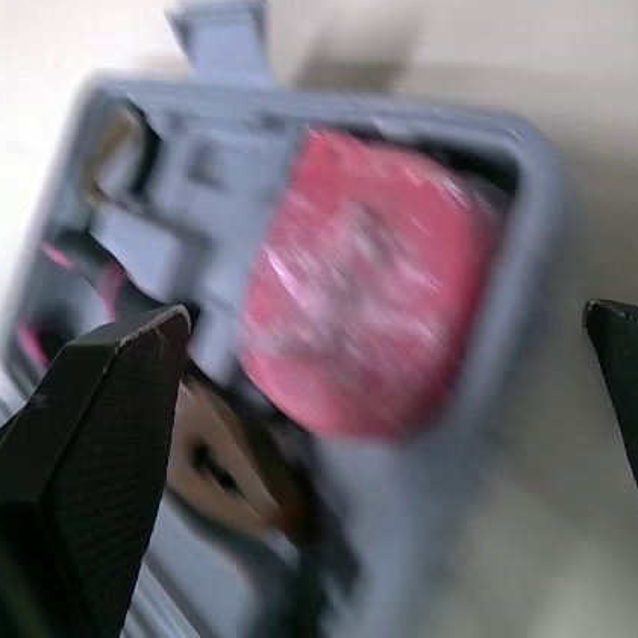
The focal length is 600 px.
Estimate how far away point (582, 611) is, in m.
0.09
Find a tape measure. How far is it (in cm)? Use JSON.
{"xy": [364, 291], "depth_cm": 11.1}
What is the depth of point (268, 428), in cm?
13.7
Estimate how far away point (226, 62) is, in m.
0.17
